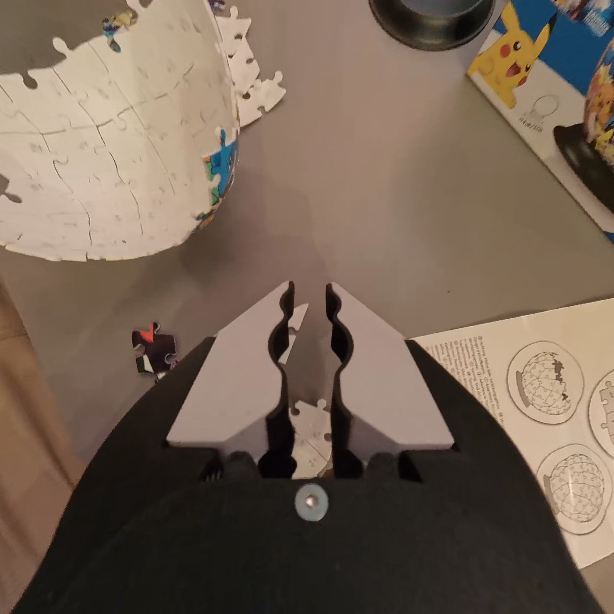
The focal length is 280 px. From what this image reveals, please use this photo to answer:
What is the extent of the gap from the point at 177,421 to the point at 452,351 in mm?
167

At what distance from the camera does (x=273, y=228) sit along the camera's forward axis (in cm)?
18.6

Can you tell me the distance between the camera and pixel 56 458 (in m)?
0.184

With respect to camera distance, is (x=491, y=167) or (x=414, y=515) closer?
(x=414, y=515)

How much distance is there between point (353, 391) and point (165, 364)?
0.469ft

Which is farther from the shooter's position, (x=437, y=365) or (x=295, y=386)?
(x=295, y=386)

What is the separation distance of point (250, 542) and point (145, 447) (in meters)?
0.033

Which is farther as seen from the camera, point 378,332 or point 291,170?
point 291,170

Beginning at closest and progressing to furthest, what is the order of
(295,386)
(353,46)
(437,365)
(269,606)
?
(269,606) < (437,365) < (295,386) < (353,46)

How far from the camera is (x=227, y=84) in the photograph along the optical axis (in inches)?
4.84

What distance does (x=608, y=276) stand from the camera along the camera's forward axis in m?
0.181

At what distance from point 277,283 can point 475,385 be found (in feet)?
0.470

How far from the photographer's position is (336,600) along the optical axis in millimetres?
38

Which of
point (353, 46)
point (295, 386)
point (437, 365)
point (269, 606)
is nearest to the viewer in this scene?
point (269, 606)

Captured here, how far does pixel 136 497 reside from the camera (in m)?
0.053

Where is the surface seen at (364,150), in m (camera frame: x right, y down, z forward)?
(0.040, -0.108, 0.192)

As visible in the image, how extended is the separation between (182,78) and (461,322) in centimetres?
20.9

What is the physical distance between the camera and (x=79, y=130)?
6.41 inches

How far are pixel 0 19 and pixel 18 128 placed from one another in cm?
13.5

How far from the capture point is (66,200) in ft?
0.525

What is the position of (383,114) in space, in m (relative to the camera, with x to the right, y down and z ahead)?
(0.053, -0.134, 0.194)

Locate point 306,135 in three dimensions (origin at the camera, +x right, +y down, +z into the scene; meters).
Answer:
(0.000, -0.118, 0.193)

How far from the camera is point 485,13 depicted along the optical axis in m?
0.194
